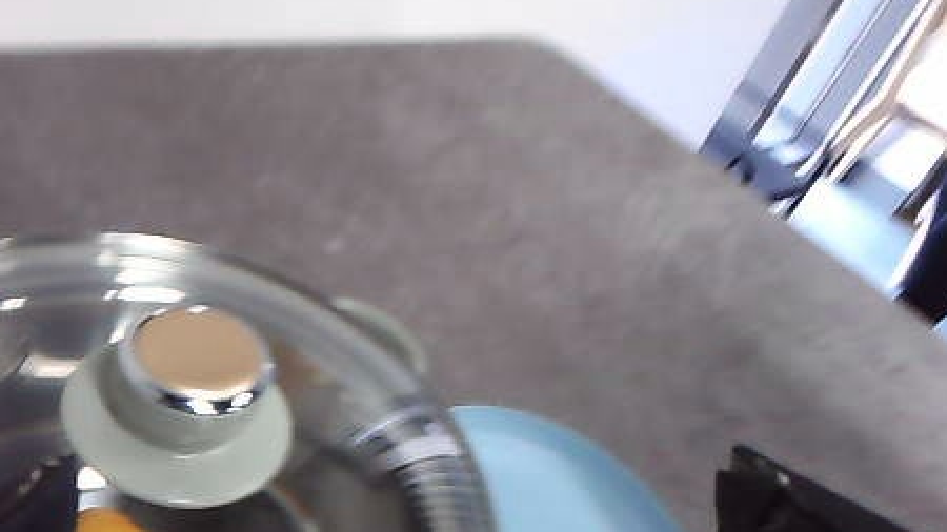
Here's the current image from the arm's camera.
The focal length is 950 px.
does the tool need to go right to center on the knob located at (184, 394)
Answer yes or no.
no

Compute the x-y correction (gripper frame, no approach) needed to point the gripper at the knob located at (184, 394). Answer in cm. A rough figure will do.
6 left / 5 down

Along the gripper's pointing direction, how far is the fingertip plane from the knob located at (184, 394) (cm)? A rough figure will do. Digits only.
13

